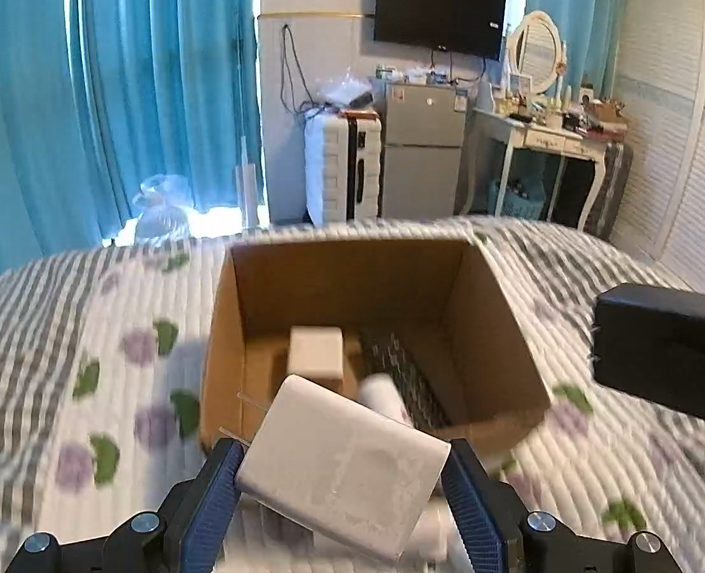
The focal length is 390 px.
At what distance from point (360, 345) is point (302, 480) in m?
0.283

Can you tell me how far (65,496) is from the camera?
7.70 inches

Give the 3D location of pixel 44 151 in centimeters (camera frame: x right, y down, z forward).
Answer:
(-123.8, -61.9, 117.3)

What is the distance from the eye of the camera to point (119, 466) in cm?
24.3

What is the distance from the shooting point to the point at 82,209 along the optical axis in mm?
1573

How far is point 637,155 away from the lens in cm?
186.4

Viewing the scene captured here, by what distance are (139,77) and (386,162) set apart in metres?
1.352

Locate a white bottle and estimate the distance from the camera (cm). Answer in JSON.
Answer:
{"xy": [430, 531], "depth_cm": 22.3}

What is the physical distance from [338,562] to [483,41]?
7.596 feet

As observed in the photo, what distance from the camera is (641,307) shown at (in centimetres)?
11.4

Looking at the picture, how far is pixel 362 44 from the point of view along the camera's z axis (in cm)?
174.6

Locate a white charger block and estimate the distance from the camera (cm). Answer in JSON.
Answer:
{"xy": [341, 477], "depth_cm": 9.5}

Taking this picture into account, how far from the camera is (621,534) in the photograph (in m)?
0.219

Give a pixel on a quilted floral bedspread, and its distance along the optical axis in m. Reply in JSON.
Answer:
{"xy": [126, 382], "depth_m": 0.310}

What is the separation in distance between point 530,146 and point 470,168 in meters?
0.436

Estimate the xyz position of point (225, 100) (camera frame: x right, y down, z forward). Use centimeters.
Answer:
(-65.0, -100.5, 183.1)

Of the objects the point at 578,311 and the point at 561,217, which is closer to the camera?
the point at 578,311

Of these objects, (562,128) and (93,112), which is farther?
(562,128)

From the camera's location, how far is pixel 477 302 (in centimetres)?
33.9

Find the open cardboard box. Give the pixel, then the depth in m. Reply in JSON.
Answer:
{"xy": [490, 318], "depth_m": 0.315}
